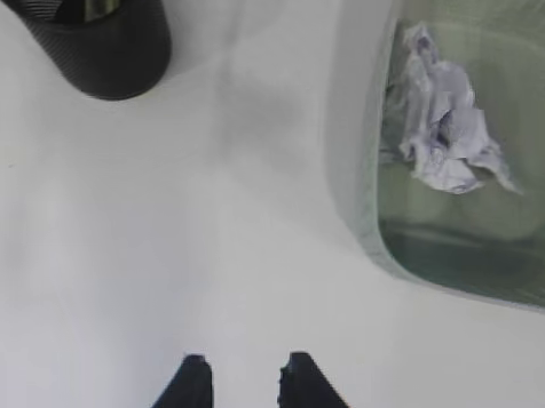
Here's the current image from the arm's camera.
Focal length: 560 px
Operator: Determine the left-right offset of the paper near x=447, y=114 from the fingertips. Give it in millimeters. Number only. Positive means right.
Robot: 120
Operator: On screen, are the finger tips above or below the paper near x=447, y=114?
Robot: below
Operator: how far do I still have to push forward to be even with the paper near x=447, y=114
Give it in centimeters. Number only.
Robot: 22.2
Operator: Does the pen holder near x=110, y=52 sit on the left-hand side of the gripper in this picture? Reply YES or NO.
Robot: YES
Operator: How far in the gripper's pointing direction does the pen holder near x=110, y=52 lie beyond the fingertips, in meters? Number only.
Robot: 0.224
